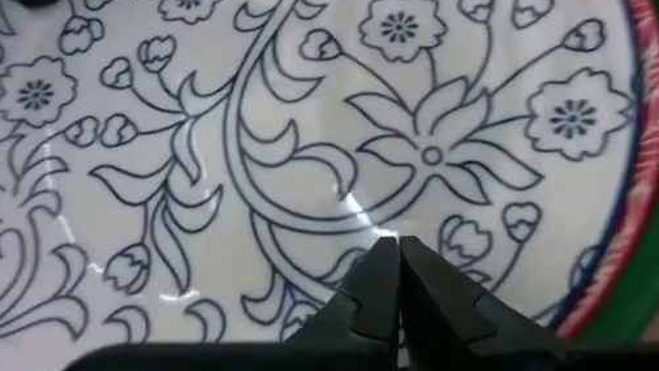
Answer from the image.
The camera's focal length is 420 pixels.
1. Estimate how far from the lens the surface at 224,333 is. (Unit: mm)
138 mm from the camera.
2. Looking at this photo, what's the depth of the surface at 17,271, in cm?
The surface at 17,271 sits about 15.6 cm away.
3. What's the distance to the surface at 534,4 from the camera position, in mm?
It's 132 mm away.
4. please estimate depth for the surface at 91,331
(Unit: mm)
Maybe 146 mm.
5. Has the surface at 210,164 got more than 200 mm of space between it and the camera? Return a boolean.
False
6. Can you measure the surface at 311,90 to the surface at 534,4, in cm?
roughly 8.0 cm
